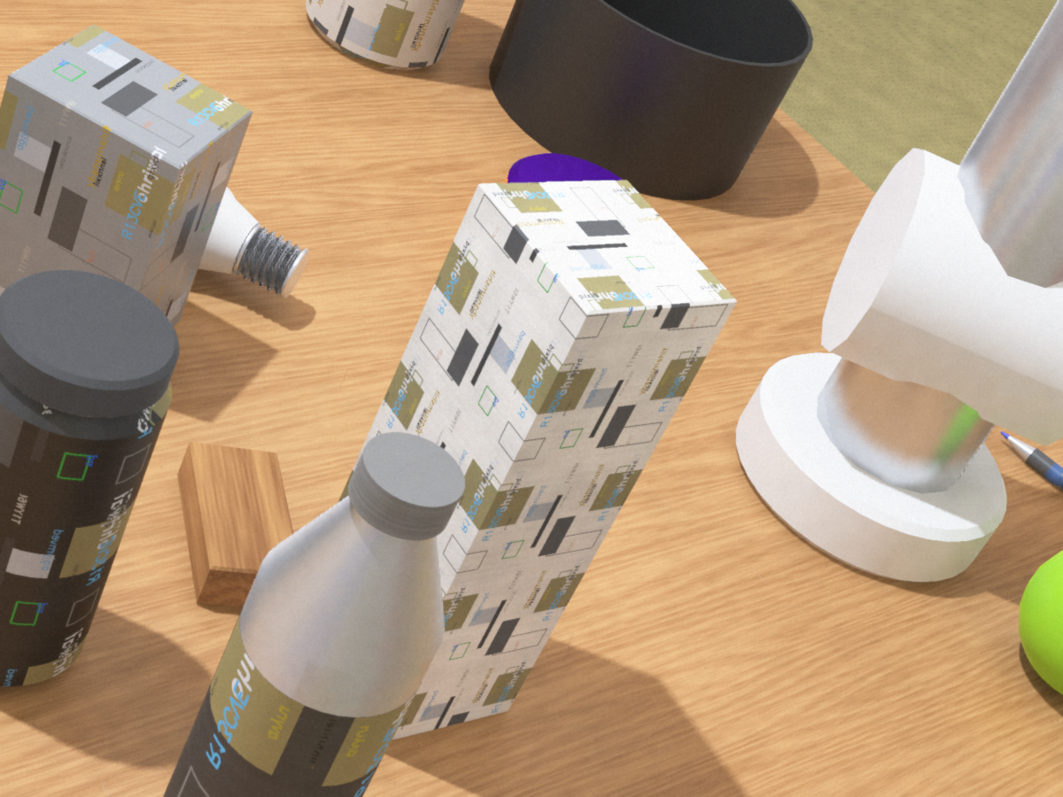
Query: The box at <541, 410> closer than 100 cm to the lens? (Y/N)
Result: Y
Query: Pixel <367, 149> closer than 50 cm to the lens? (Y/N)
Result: N
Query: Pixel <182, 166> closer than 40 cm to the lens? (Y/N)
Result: N
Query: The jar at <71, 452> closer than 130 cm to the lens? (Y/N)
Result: Y
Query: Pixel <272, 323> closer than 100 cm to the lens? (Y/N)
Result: Y
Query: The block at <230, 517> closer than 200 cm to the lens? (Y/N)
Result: Y
